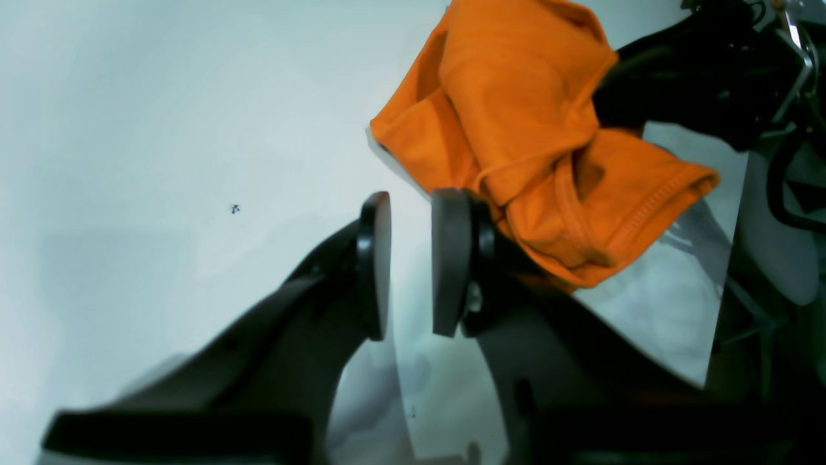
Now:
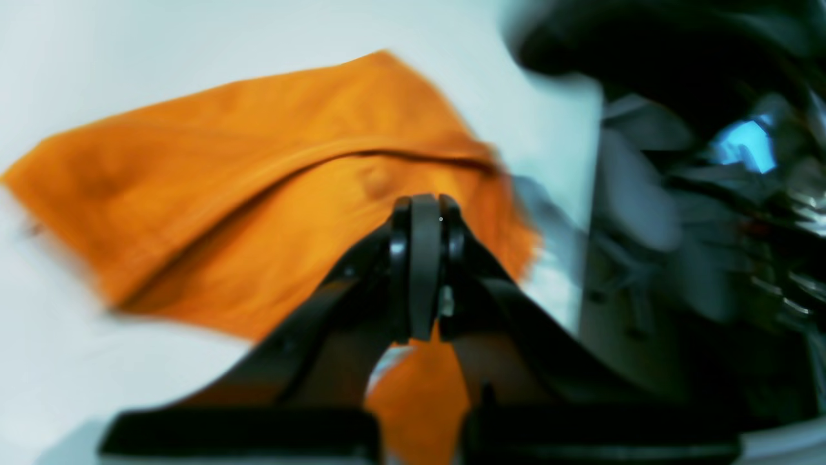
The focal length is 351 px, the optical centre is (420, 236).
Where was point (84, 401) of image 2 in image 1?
hidden
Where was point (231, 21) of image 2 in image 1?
[398, 37]
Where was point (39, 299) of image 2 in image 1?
[234, 265]
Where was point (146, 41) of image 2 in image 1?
[331, 53]
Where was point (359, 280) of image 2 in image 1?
on the gripper
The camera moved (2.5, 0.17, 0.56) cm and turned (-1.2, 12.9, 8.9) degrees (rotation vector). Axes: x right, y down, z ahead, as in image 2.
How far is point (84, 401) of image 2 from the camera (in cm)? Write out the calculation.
In image 1: hidden, so can't triangulate
Depth by eye ≈ 10.9 cm
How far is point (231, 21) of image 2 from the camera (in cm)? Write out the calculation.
In image 1: (398, 37)
Lens distortion: small
Corrected for the turn = (398, 37) rotated by (1.2, -12.9, -8.9) degrees = (282, 29)
Parallax in x = 282 - 231 = 51 px
Pixels from centre = 282 - 420 = -138 px
Depth = (focal length · move right - pixels from centre · move ahead) / parallax = (351 · 2.5 - (-138) · 0.56) / 51 = (877.5 - (-77.28)) / 51 = 954.78 / 51 = 18.7 cm
